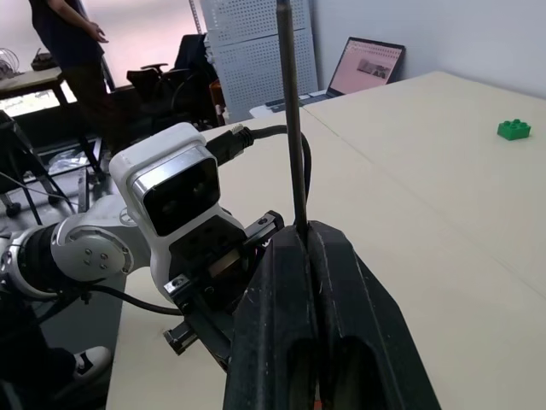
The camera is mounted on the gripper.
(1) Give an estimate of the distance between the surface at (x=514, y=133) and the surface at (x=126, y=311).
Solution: Straight line: 0.574m.
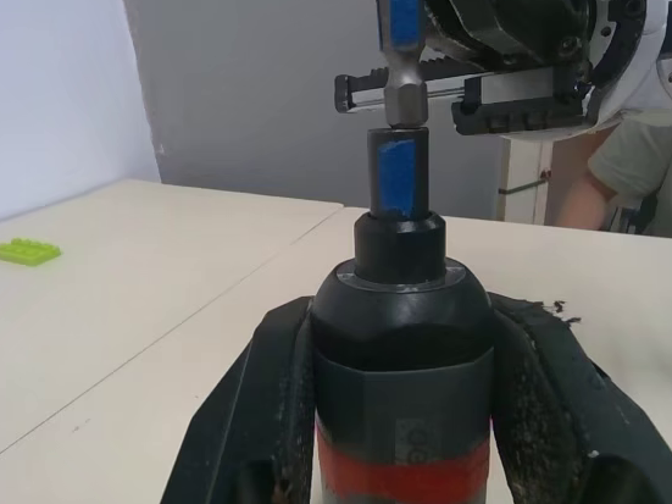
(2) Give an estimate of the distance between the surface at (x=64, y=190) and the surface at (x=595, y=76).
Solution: Straight line: 0.731m.
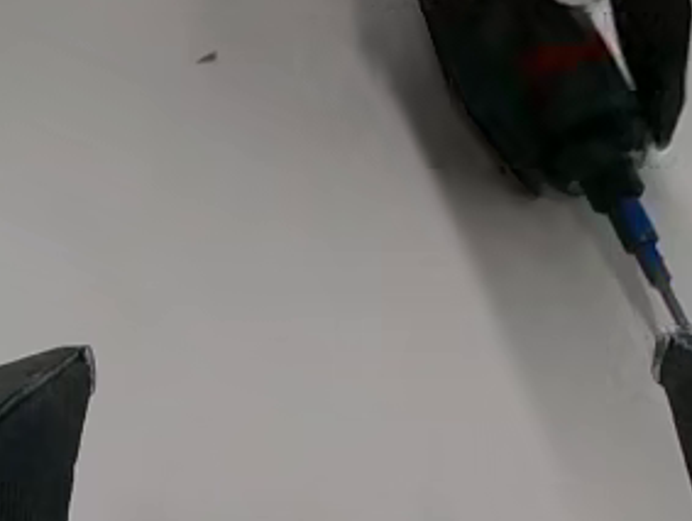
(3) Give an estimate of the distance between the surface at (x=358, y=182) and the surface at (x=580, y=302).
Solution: Straight line: 0.071m.
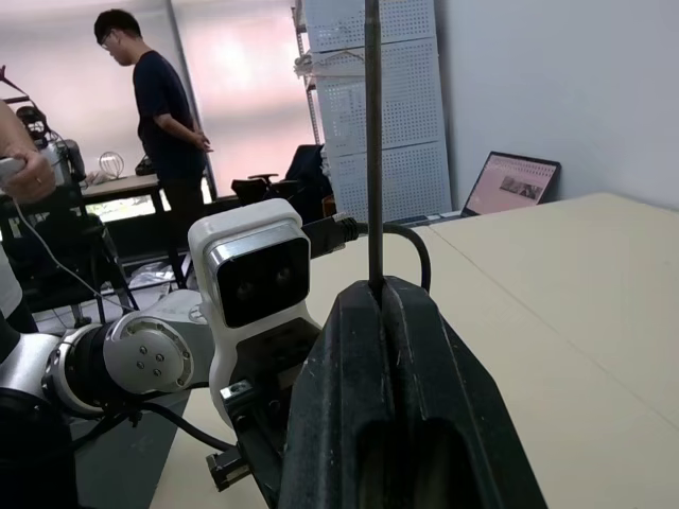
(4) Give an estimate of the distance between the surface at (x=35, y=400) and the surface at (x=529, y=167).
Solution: Straight line: 1.019m.
